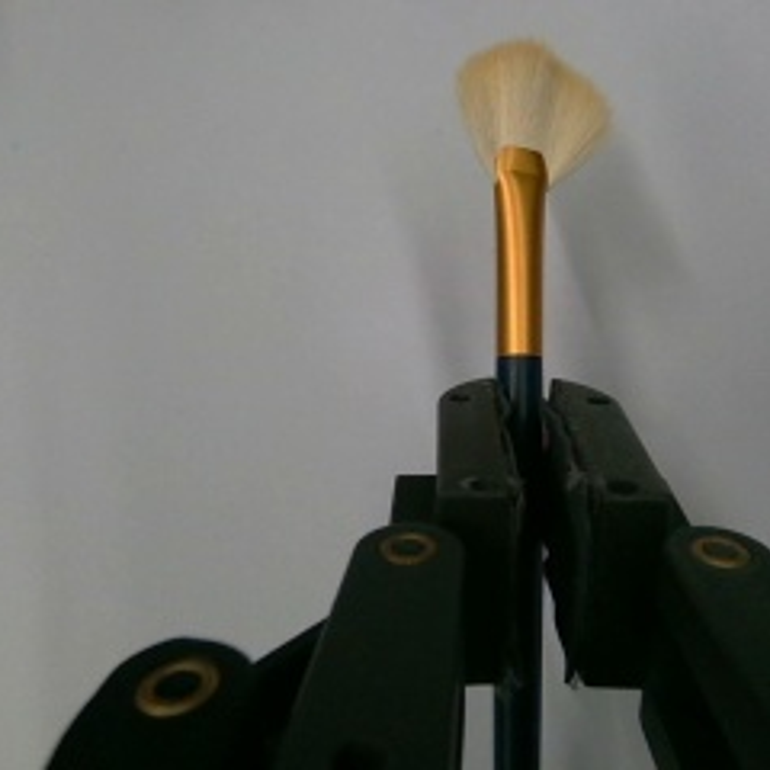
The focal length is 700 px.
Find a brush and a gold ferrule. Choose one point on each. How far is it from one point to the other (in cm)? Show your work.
Brush: at (534, 110), depth ~ 9.3 cm
Gold ferrule: at (521, 168), depth ~ 9.1 cm
Gap across the image ~ 0.8 cm
Depth gap = 9.3 - 9.1 = 0.2 cm
Total distance = sqrt(gap across the image**2 + depth gap**2) = sqrt(0.8**2 + 0.2**2) = 0.8 cm
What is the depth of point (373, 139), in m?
0.166
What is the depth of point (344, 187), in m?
0.163
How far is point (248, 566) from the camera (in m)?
0.136
